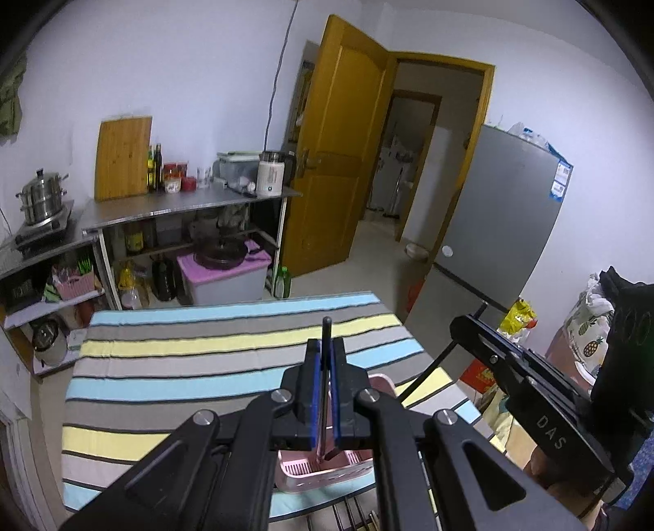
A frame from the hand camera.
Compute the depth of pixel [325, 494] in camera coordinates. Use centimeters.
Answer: 25 centimeters
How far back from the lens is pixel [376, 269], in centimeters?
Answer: 238 centimeters
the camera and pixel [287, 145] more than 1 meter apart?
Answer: yes
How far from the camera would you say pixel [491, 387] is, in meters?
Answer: 1.14 meters
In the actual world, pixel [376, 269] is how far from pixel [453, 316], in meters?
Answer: 1.24 meters
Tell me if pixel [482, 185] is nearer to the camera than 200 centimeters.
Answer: yes
